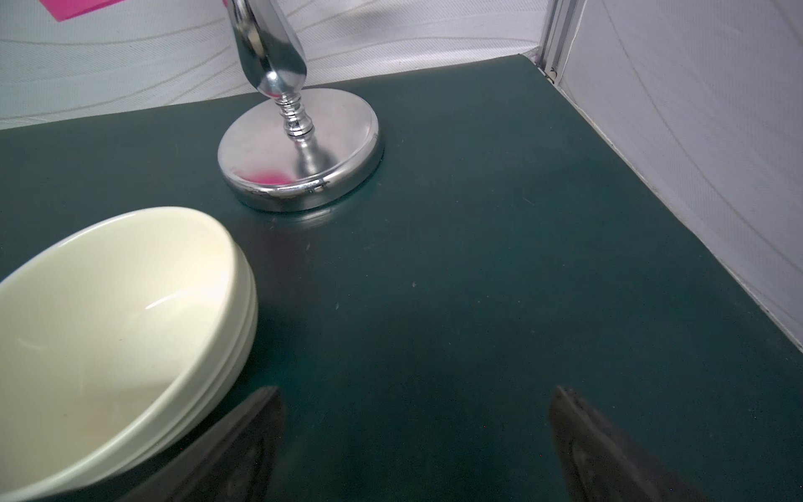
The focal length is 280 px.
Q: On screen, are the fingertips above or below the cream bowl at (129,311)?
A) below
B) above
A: A) below
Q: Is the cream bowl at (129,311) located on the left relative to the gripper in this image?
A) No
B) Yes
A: B) Yes
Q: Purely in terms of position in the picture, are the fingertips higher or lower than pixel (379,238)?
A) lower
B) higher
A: A) lower
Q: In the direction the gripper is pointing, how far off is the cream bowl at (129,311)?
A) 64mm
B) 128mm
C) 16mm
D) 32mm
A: A) 64mm
